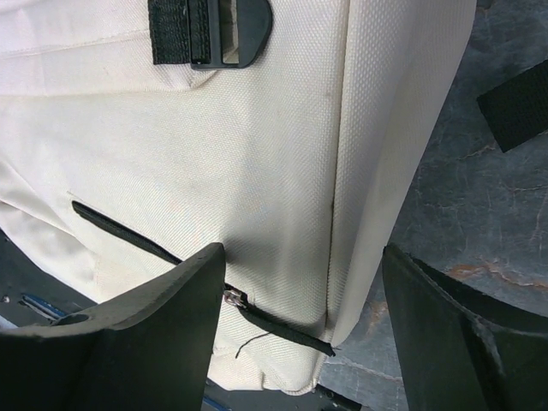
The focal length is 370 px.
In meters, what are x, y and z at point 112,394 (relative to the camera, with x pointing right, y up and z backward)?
(-0.028, -0.033, -0.068)

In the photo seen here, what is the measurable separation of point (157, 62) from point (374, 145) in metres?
0.098

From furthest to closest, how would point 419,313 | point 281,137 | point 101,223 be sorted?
point 101,223
point 281,137
point 419,313

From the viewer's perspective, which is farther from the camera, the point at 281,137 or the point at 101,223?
the point at 101,223

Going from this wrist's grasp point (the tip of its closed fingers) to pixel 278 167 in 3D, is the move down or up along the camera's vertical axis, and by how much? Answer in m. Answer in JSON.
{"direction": "up", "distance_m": 0.030}

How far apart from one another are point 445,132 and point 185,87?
0.383 ft

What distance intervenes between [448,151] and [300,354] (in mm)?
115

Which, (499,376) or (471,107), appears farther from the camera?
(471,107)

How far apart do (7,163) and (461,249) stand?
33.3 cm

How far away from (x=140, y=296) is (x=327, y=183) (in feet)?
0.200

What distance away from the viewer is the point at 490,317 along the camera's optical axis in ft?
0.235

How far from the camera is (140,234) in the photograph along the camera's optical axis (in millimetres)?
205

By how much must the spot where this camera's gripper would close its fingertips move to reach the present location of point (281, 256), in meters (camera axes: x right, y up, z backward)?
(-0.009, -0.001, 0.012)

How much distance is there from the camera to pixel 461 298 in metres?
0.084

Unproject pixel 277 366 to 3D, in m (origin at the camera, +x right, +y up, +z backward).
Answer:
(0.002, -0.074, -0.170)

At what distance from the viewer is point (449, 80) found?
131mm

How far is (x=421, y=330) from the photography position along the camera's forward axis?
9.6 cm

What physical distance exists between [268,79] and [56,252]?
10.33 inches

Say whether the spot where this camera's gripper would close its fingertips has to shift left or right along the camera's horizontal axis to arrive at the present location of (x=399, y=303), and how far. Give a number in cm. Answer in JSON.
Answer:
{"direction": "right", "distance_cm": 3.0}

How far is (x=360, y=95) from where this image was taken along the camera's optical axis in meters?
0.100

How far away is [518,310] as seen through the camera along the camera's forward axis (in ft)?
0.253

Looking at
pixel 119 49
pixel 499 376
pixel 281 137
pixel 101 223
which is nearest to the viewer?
pixel 499 376

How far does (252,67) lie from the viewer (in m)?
0.125

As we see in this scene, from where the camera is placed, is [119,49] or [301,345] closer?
[301,345]

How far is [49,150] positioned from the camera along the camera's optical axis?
247mm

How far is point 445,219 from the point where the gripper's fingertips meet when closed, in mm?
78

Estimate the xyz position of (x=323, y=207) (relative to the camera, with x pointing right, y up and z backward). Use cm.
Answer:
(1.6, -0.1, -11.8)
